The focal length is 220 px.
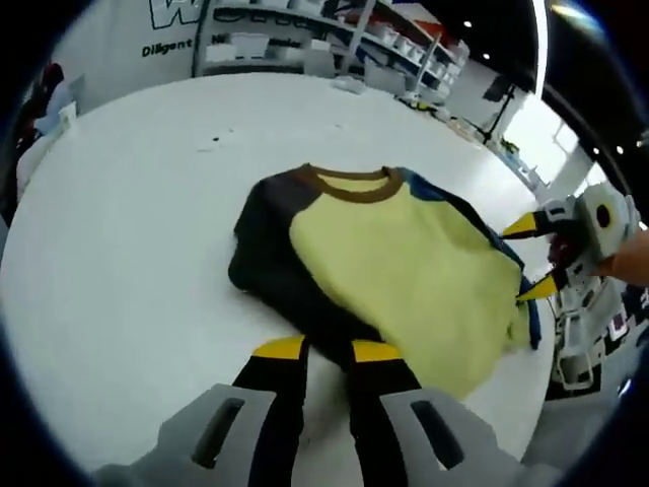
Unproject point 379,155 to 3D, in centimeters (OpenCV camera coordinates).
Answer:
(8.5, -14.5, 33.1)

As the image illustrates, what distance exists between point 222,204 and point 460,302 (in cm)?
23.2

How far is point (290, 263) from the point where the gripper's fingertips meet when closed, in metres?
0.046

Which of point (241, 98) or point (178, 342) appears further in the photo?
point (241, 98)

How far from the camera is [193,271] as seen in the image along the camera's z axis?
0.131 m

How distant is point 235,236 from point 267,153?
0.137m

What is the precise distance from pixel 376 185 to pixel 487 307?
186 millimetres

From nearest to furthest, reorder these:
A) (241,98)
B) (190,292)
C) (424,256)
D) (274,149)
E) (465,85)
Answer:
(190,292), (424,256), (274,149), (241,98), (465,85)

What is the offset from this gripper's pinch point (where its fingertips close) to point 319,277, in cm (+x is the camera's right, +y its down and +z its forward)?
(-0.3, -2.9, 1.0)

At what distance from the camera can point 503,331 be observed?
147mm

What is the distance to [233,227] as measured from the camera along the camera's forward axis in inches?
6.44

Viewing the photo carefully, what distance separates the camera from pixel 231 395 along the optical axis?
0.053 meters

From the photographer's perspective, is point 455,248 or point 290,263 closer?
point 290,263

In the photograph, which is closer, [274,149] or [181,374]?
[181,374]

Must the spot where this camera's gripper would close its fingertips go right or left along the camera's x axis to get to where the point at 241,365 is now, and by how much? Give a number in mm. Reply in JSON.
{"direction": "left", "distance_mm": 49}

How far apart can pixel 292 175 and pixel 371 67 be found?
1.271 metres

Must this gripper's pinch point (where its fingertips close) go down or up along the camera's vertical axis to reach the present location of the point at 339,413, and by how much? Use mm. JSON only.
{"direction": "down", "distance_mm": 53}

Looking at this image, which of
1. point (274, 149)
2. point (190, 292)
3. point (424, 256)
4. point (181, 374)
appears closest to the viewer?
point (181, 374)

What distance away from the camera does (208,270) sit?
13.6 cm

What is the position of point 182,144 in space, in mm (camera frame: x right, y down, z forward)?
(-196, -131, 216)

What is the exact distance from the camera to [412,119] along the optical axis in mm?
685

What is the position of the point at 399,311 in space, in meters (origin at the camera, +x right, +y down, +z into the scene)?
(0.050, 0.049, 0.142)

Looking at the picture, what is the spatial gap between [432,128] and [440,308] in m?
0.834

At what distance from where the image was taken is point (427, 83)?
3107 mm

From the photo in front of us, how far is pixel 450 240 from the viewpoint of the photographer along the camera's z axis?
0.216 meters

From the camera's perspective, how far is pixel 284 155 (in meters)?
0.250
